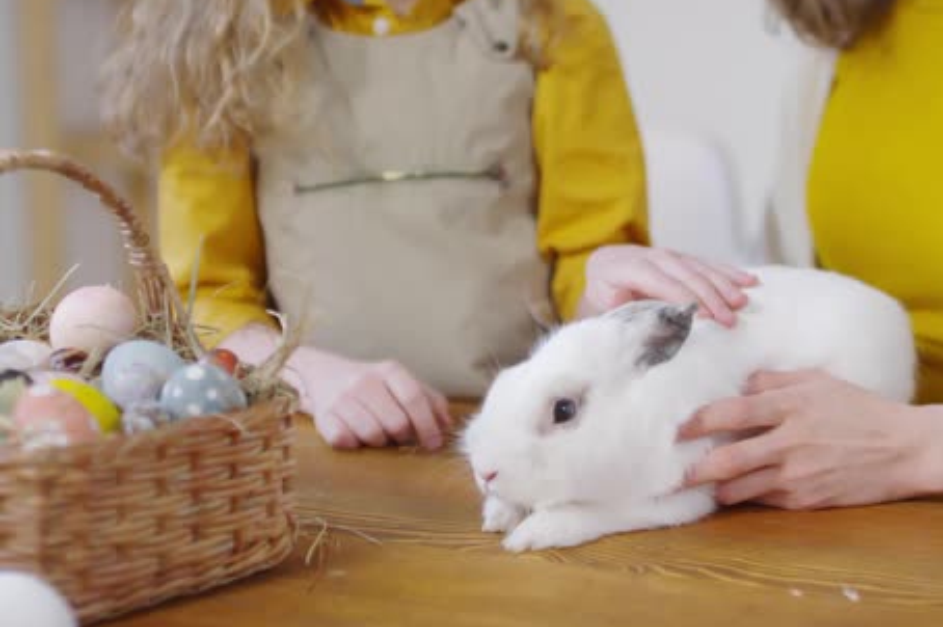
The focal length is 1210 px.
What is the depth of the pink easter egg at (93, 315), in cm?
89.7
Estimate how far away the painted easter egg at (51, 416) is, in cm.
71.9
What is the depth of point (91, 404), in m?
0.755
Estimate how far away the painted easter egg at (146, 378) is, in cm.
80.3
